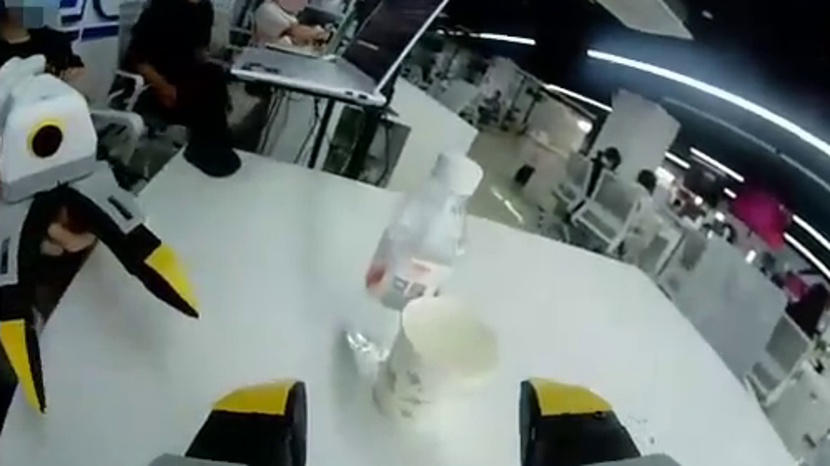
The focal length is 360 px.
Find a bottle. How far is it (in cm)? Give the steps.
Location: (419, 245)
Edges: (381, 241), (446, 277)
Size in the image = √((446 - 381)² + (277 - 241)²) = 74 px
Physical size ≈ 5.1 cm
Distance = focal length · physical size / size in the image = 360 · 5.1 / 74 = 24.8 cm
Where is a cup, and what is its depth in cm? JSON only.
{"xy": [443, 353], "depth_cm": 20.6}
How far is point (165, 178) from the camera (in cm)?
36.9
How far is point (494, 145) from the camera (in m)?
4.77
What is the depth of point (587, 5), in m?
3.14
